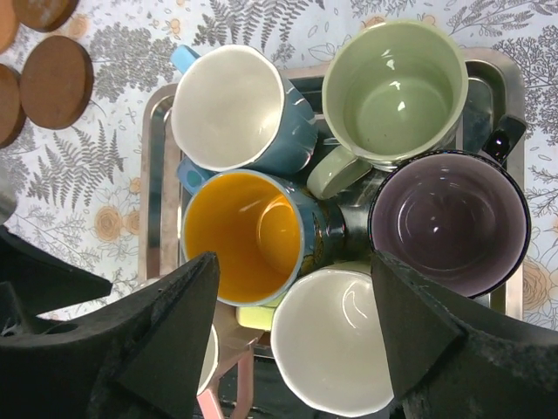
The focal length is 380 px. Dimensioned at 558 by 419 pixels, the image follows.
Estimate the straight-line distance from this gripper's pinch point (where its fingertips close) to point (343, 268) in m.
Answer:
0.072

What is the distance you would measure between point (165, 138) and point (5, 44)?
28.4 cm

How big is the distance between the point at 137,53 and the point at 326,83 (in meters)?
0.273

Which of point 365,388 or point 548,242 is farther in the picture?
point 548,242

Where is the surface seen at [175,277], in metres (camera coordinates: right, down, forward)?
(-0.030, 0.020, 0.112)

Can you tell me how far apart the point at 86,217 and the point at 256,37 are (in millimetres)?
277

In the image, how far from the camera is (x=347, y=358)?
0.776 ft

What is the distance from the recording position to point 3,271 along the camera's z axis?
0.205 metres

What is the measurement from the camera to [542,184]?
0.270 meters

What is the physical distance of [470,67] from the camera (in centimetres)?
28.6

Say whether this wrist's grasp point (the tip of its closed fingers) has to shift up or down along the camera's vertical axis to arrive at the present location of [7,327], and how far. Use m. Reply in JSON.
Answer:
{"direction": "down", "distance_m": 0.024}

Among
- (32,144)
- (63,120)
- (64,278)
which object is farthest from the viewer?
(32,144)

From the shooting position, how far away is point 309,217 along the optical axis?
0.232m

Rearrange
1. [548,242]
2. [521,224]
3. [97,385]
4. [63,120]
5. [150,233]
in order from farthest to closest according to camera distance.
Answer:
[63,120]
[150,233]
[548,242]
[521,224]
[97,385]

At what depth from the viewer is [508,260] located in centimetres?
20.8

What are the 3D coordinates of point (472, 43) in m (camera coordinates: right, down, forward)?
(0.155, -0.133, 0.293)

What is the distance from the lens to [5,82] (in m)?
0.487

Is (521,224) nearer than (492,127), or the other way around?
(521,224)

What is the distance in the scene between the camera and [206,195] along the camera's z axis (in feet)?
0.818

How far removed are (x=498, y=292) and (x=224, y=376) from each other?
0.819 ft

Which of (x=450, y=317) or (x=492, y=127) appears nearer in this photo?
(x=450, y=317)

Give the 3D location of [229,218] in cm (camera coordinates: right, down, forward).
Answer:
(-3.7, 0.7, 29.0)

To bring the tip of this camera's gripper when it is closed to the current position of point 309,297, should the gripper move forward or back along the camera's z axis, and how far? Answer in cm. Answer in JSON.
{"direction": "forward", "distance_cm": 7.7}

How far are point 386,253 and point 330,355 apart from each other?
0.408 ft

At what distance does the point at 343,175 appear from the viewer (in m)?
0.260

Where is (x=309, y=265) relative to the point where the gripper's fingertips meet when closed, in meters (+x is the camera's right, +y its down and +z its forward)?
(0.012, 0.015, 0.083)

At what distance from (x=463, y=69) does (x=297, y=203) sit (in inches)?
4.85
